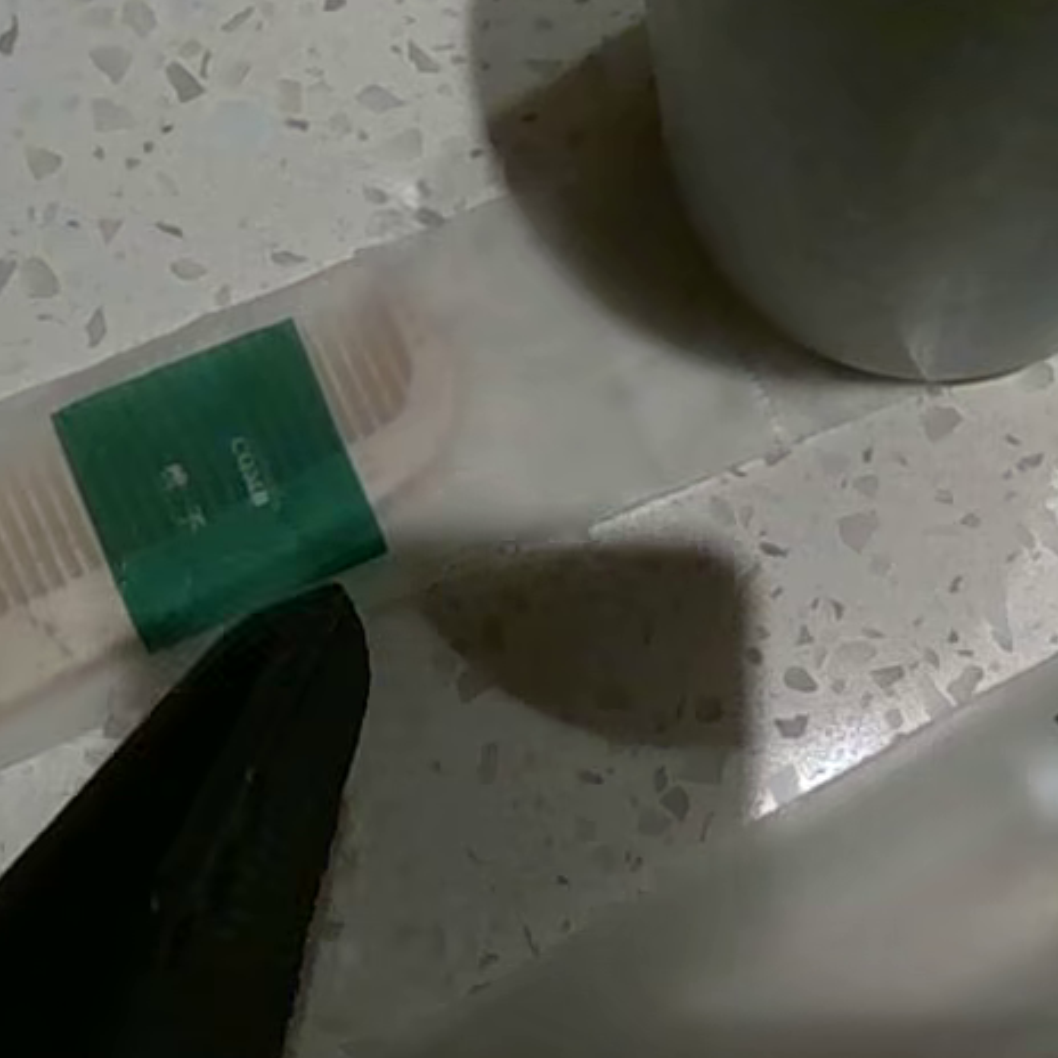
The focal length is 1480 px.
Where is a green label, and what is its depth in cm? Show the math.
Location: (233, 518)
Opposite edges: (99, 533), (338, 434)
Size in the image = √((338 - 99)² + (533 - 434)²) = 259 px
True size ≈ 2.8 cm
Depth = focal length × true size / size in the image = 1480 × 2.8 / 259 = 16.0 cm
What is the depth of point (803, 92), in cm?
11.1
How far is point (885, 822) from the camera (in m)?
0.155
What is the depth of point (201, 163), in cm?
16.8
